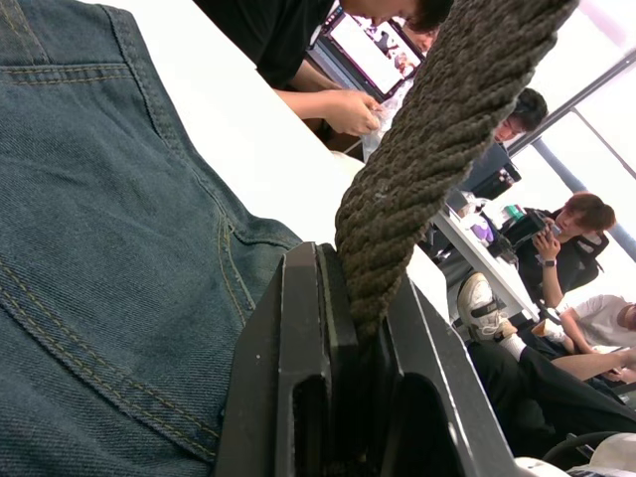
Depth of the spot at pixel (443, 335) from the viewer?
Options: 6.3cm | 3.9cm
6.3cm
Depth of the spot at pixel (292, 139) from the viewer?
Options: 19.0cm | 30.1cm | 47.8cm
47.8cm
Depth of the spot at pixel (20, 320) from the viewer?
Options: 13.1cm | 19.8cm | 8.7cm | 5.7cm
13.1cm
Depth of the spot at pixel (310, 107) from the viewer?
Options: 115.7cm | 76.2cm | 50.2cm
76.2cm
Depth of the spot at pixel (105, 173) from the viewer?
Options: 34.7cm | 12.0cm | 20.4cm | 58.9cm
20.4cm
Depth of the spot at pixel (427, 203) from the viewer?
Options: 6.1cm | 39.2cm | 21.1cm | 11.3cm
6.1cm
